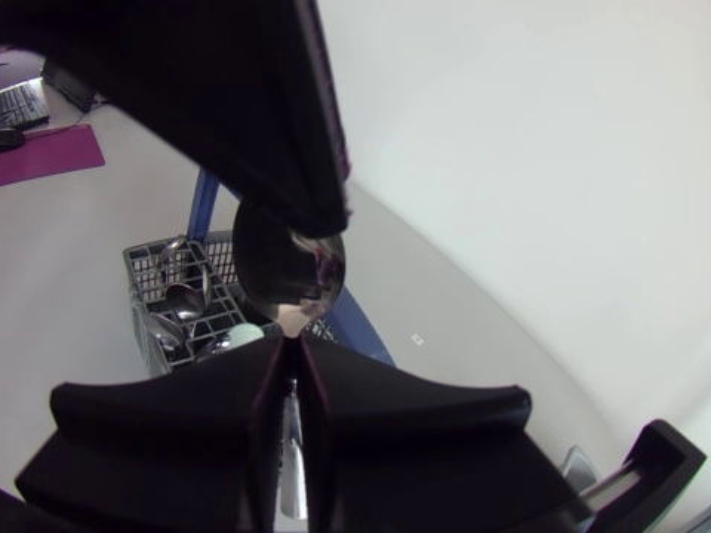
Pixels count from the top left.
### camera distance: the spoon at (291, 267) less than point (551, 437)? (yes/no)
yes

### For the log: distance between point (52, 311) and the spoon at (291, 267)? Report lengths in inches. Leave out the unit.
14.1

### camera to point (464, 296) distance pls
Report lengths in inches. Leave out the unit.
25.0

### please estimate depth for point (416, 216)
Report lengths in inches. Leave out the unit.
29.9

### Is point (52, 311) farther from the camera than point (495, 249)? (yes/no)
no

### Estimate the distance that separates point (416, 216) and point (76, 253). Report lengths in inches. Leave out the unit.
26.4

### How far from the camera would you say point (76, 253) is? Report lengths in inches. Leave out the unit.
13.2

